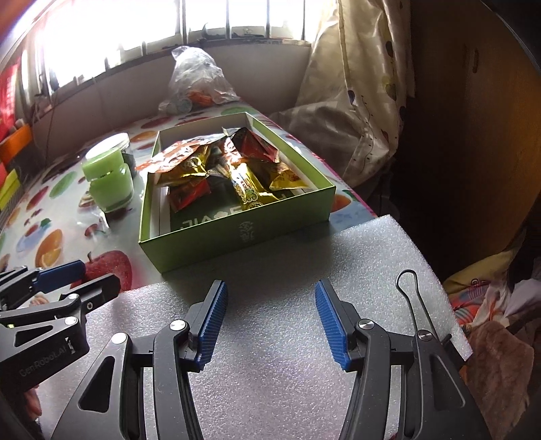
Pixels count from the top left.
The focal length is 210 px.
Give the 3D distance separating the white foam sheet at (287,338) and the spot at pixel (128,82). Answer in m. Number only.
0.776
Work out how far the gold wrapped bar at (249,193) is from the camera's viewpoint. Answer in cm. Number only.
16.8
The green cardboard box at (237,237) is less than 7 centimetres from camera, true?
no
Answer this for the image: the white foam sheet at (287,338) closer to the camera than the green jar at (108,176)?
yes
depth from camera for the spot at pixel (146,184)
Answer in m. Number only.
0.162
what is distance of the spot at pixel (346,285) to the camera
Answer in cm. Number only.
12.9
